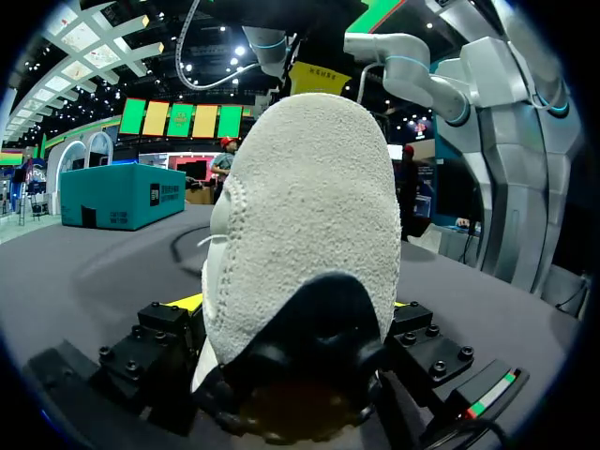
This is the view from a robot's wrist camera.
[request] Guess how far the spot at pixel (x=183, y=281) is from the lens. (Unit: metres) Just the number.
[reply] 0.17
[request] If you measured from the camera, would the spot at pixel (x=124, y=225) or the spot at pixel (x=324, y=133) be closer?
[reply] spot at pixel (x=324, y=133)
[request] whether the spot at pixel (x=397, y=325) is farther from the viewer than the spot at pixel (x=418, y=84)
[reply] no
[request] Work out how far the spot at pixel (x=402, y=327) is from the camera's viewpoint. (Unit: metres) Just the number.
[reply] 0.06
[request] distance from camera to the spot at pixel (x=394, y=266)? (Unit: metres) Just the number.
[reply] 0.06
[request] What is the direct line distance between the spot at pixel (x=397, y=325) and the spot at pixel (x=183, y=281)? (Unit: metres) Just the number.
[reply] 0.19
